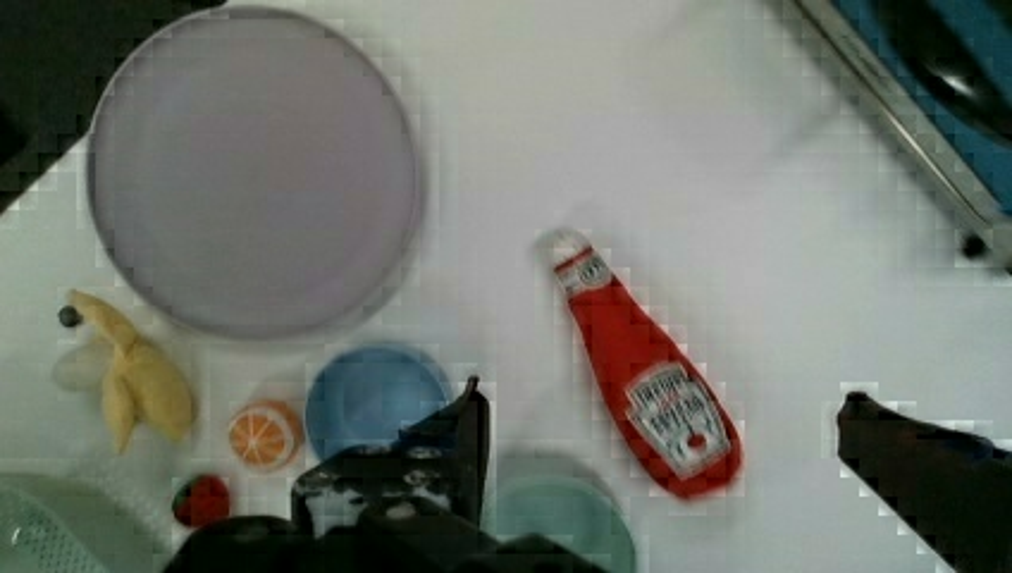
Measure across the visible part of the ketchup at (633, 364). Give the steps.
True span ≈ 6.1 cm
Edges: (600, 386), (672, 339)
Span in pixels = √((672 − 600)² + (386 − 339)²) = 86 px
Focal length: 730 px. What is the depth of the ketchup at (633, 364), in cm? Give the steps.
Distance = focal length × true span ÷ span in pixels = 730 × 6.1 ÷ 86 = 51.8 cm
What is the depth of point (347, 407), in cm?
52.6
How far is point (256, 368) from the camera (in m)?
0.53
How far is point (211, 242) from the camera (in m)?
0.52
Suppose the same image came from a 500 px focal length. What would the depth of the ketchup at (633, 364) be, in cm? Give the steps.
Distance = focal length × true span ÷ span in pixels = 500 × 6.1 ÷ 86 = 35.5 cm
